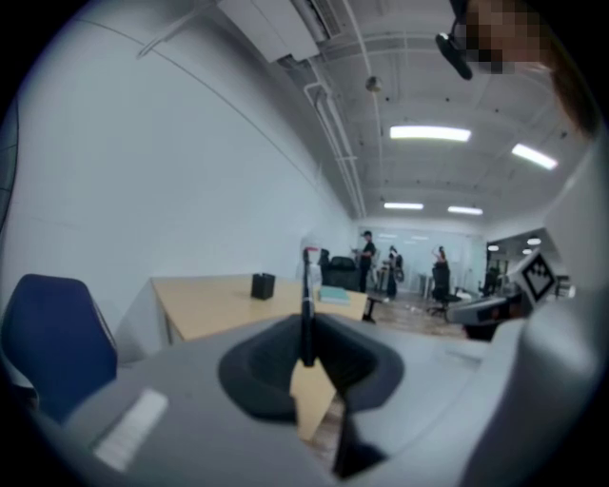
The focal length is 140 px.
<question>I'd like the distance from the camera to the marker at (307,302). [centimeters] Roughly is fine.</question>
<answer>Roughly 12 cm from the viewpoint.</answer>
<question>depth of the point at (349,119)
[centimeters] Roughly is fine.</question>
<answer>Roughly 192 cm.</answer>
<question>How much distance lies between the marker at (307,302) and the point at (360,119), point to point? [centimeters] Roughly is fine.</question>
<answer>I'd say 295 cm.</answer>
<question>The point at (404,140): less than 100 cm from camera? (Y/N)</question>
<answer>N</answer>
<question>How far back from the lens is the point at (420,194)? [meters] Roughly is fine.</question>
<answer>About 4.13 m.</answer>
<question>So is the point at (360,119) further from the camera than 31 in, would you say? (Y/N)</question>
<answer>Y</answer>
